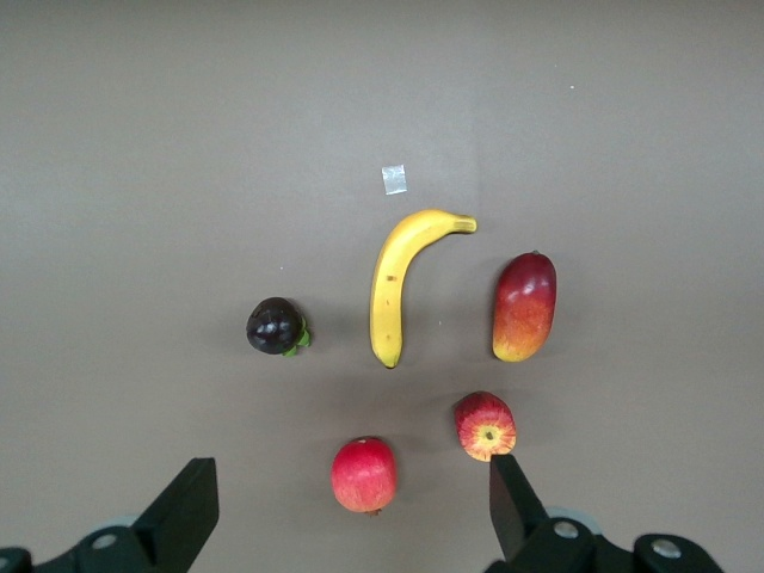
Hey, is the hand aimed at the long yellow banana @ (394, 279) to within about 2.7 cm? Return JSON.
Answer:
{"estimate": false}
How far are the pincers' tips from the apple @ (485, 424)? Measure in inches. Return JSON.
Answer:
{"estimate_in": 14.2}
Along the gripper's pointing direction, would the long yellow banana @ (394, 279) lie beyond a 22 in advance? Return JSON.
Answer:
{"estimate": false}
